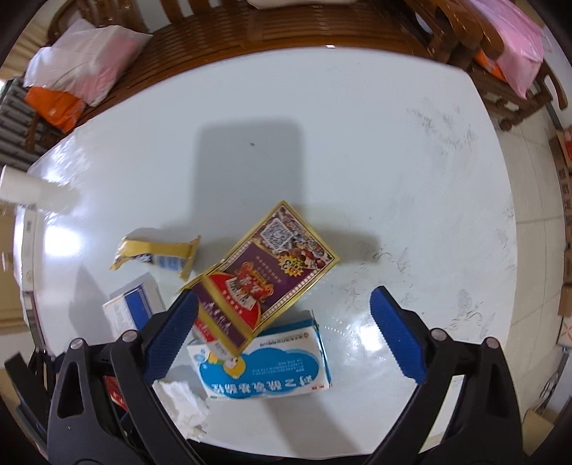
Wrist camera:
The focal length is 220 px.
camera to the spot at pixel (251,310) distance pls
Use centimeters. 15.0
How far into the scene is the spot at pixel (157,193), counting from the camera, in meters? 0.193
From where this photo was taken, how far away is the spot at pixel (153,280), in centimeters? 18.2
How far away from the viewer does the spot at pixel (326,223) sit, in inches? 6.7
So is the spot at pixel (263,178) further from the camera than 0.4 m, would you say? Nope
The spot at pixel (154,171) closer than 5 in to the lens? Nope
